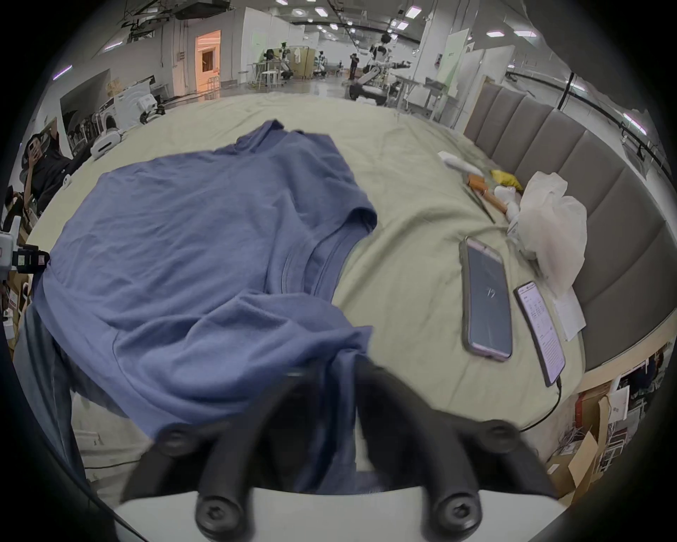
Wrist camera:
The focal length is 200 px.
The actual distance between the spot at pixel [388, 247] and the spot at pixel [232, 301] is close to 0.169 meters.
In this image, the depth of the spot at pixel [388, 247] is roughly 0.223 meters.
A string stretched from the spot at pixel [450, 341] to the spot at pixel [184, 317] would measure 0.247 meters.
From the spot at pixel [293, 145] to the spot at pixel [386, 199] it is 0.174 meters.
From the camera's viewpoint, the closer of the spot at pixel [184, 317] and the spot at pixel [284, 173] is the spot at pixel [184, 317].
Of the pair the spot at pixel [450, 341] and the spot at pixel [293, 145], the one farther out is the spot at pixel [293, 145].
